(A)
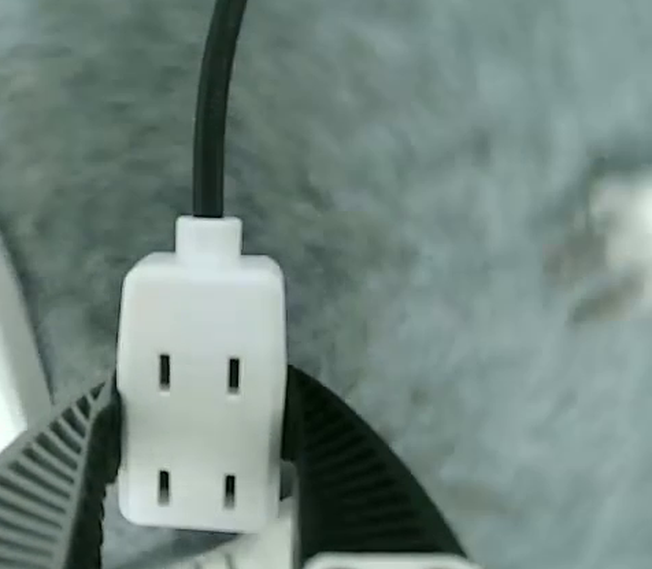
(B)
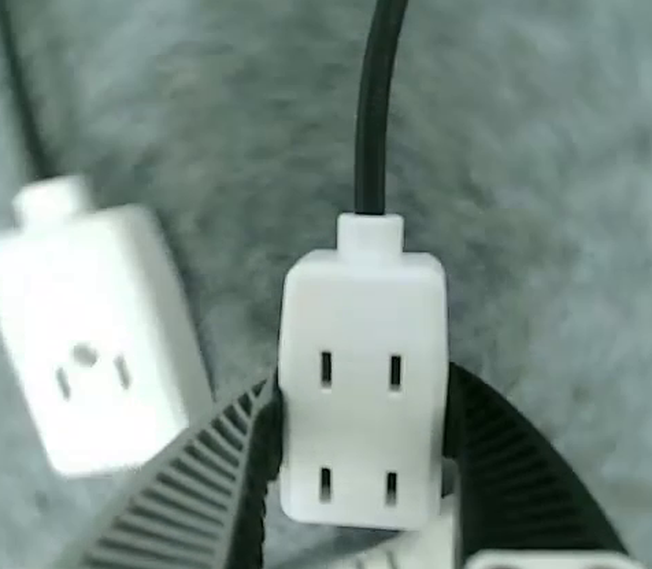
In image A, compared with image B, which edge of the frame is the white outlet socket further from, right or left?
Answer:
right
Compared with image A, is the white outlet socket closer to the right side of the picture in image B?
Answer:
yes
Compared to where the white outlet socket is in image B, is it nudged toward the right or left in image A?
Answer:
left
